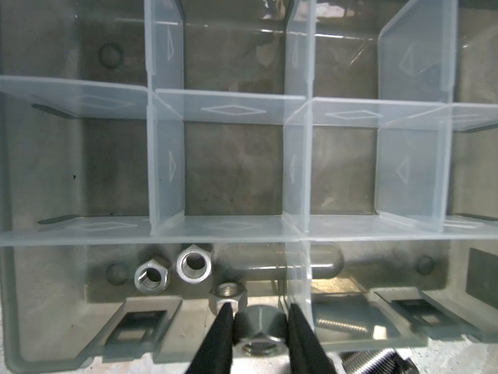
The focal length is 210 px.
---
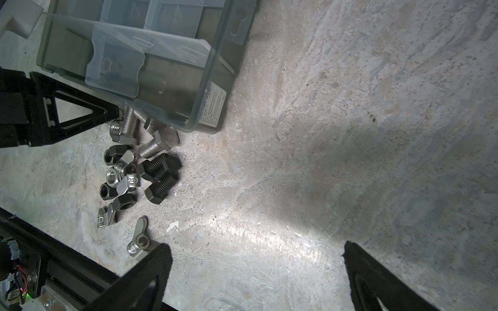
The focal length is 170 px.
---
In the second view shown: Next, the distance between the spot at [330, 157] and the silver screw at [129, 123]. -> approx. 24.0 centimetres
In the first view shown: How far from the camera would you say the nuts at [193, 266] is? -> approx. 15.2 centimetres
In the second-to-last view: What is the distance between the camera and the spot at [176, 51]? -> approx. 13.2 centimetres
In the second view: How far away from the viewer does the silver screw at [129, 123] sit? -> approx. 22.4 centimetres
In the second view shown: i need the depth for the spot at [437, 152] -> approx. 12.5 centimetres
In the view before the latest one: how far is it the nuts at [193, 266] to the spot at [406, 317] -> approx. 14.8 centimetres
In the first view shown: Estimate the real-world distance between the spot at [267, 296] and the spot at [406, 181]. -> approx. 12.1 centimetres
